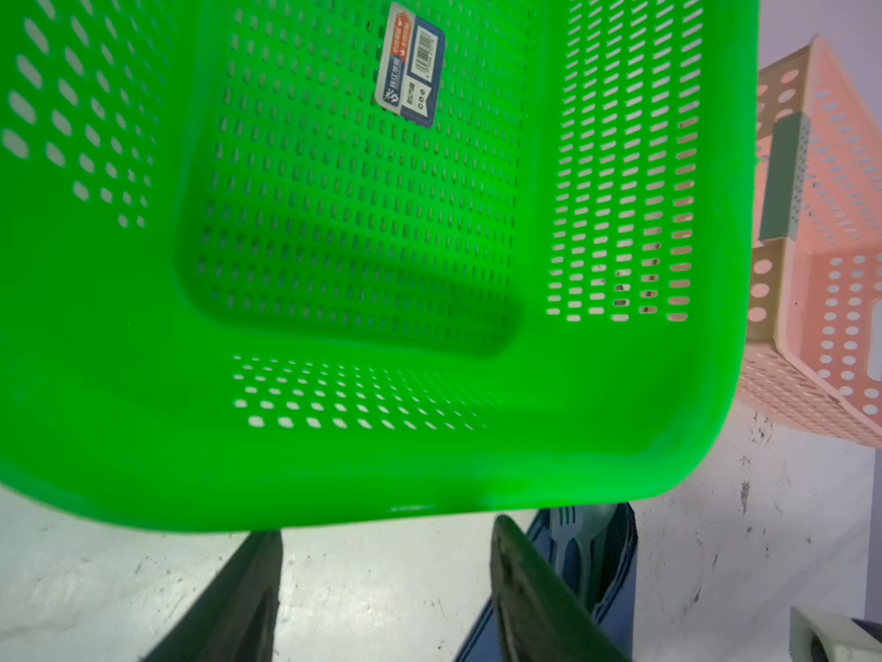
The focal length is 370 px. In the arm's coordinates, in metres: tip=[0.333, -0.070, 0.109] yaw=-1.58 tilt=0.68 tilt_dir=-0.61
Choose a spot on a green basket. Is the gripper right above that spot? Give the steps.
Green basket: pixel (232, 302)
Spot straight below the gripper: (304, 456)
Offset right in the picture: about -0.034 m
Offset up in the picture: about 0.067 m
Picture right, in the arm's axes = (cos(yaw), sin(yaw)) = (cos(-1.58), sin(-1.58)) = (-0.009, -1.000)
Picture up, in the arm's axes = (-sin(yaw), cos(yaw)) = (1.000, -0.009)
Move = offset right * picture right + offset up * picture up = -0.034 * (-0.009, -1.000) + 0.067 * (1.000, -0.009) = (0.067, 0.033) m
Goal = tip + move = (0.333, -0.070) + (0.067, 0.033) = (0.400, -0.037) m
Distance to move = sqrt(0.067^2 + 0.033^2) = 0.075 m
Lined up (within 0.02 m)? 0.075 >= 0.02, so no
